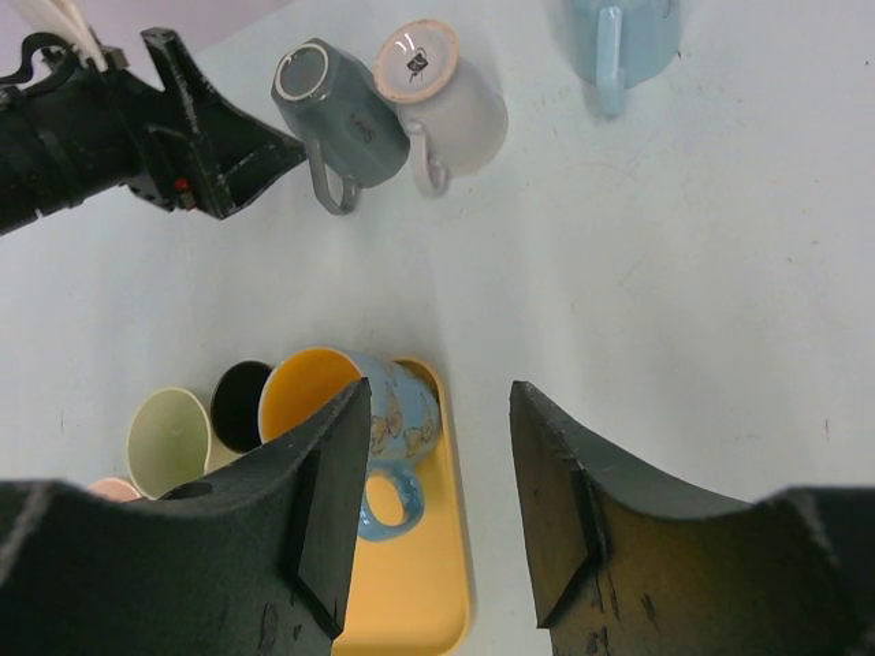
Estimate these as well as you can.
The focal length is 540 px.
Query: Should a hand pushing the light blue mug seen at 624,40 toward the gripper rest on its left side, camera's view?
Result: No
Query: Which way do you tap the grey mug seen at 323,92, left or right in this view, to close the gap between it and the light blue mug seen at 624,40?
Result: Right
